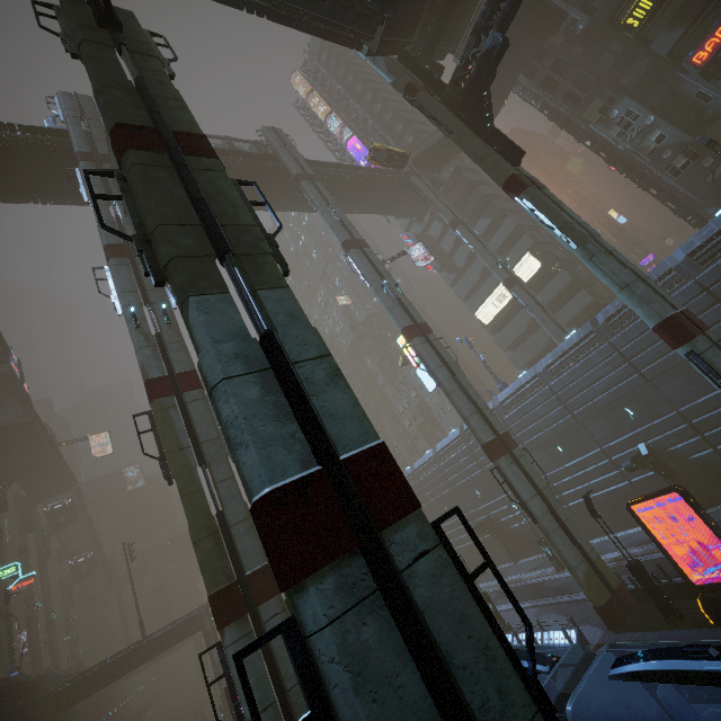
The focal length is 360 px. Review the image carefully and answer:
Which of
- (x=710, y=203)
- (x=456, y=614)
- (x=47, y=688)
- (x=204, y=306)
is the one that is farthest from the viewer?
(x=47, y=688)

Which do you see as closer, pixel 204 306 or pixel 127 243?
pixel 204 306

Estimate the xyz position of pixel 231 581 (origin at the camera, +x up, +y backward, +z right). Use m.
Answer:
(-7.70, -12.55, -4.49)

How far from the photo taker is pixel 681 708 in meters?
6.75

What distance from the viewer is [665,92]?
30.3 metres

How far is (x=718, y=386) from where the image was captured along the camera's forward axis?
39.3ft

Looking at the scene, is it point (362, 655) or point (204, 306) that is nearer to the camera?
point (362, 655)

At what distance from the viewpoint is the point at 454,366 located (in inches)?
938

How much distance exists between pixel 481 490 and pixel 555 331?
18.6 m

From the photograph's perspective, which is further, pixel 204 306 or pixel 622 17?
pixel 622 17

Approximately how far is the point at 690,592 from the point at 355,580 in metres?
20.6

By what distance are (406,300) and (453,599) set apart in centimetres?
2301

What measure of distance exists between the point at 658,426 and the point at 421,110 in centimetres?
2541

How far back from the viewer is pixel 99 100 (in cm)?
878

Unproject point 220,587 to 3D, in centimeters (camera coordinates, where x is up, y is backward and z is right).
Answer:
(-777, -1234, -480)

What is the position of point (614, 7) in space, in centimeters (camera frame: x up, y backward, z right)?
(2882, -2942, 2073)

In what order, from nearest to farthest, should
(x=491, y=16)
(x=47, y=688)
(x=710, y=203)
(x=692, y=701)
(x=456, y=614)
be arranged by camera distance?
(x=456, y=614), (x=692, y=701), (x=491, y=16), (x=710, y=203), (x=47, y=688)

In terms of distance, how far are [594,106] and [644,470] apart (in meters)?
32.1

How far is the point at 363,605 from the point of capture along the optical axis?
423cm

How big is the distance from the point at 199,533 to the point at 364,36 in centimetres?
2408

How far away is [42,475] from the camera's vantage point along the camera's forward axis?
50.9 metres

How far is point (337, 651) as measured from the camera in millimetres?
3877

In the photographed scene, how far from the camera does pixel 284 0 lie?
1578 centimetres
